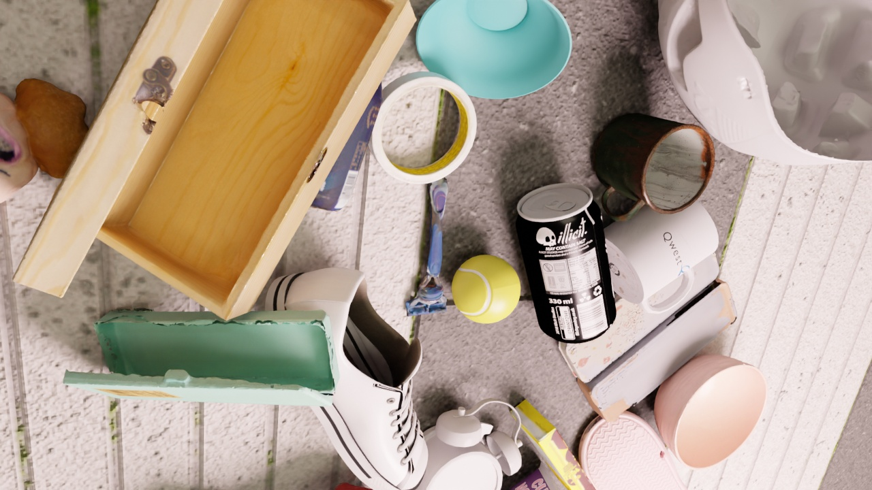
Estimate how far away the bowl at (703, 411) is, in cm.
78.4
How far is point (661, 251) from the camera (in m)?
0.614
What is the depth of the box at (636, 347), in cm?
73.0
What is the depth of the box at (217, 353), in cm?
46.2
